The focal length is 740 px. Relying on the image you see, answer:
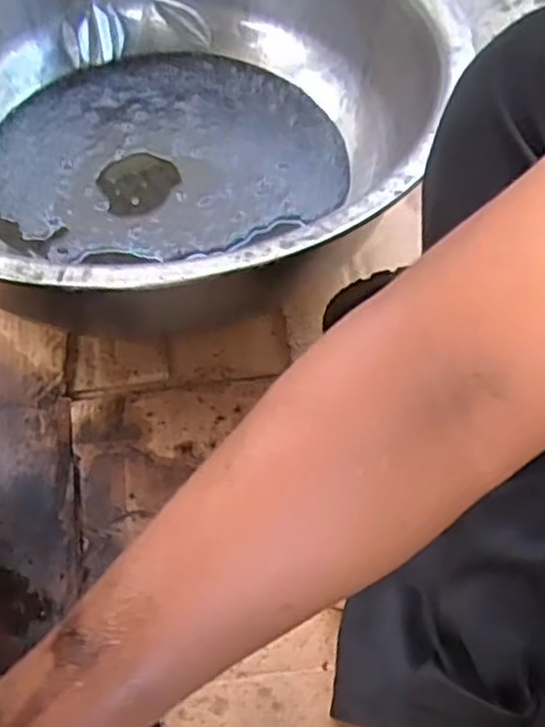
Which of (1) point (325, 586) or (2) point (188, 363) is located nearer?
(1) point (325, 586)

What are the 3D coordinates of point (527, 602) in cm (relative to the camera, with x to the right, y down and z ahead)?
(14.0, 13.1, 40.6)

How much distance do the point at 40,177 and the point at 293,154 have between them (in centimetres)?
24.2

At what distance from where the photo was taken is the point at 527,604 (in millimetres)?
406

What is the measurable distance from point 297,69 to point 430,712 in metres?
0.614

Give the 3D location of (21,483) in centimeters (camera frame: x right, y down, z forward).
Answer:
(-19.0, 9.1, 54.5)

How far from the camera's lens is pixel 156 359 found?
60.3cm

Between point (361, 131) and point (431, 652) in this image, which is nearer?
point (431, 652)

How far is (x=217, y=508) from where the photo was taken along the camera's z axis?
27.4 cm

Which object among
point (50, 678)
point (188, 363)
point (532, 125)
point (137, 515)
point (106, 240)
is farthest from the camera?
point (106, 240)

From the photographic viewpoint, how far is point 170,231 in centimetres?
67.5

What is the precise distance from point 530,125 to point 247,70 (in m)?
0.463

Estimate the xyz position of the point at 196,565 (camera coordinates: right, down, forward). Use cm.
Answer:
(-2.8, 7.6, 27.2)

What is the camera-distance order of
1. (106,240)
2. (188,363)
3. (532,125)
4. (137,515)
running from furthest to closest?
(106,240) → (188,363) → (137,515) → (532,125)

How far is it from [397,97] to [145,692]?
1.811 feet

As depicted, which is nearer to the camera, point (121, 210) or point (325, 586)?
point (325, 586)

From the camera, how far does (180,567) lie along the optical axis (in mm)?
274

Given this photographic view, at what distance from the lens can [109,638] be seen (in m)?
0.272

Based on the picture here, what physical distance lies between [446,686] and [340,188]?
18.27 inches

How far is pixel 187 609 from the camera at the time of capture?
0.272 m

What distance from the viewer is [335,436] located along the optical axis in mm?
267

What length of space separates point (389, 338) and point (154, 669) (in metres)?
0.153

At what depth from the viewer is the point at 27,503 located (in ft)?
1.766
